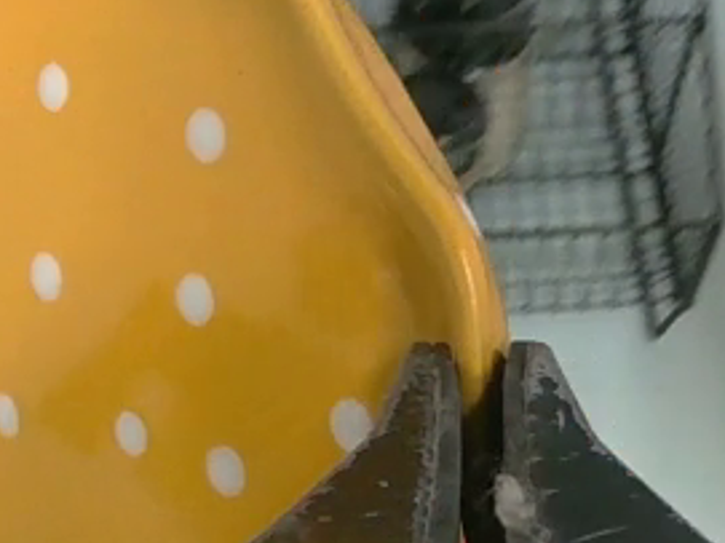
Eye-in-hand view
[INFO] pixel (560,263) distance from lens (meters): 0.568
[INFO] depth reading for pixel (434,282) (meters): 0.144
[INFO] more remote of pixel (512,258) and pixel (236,421): pixel (512,258)
[INFO] closest to lens, pixel (102,30) or pixel (349,180): pixel (349,180)
[INFO] spatial distance pixel (236,421) to pixel (127,319) (meters): 0.030
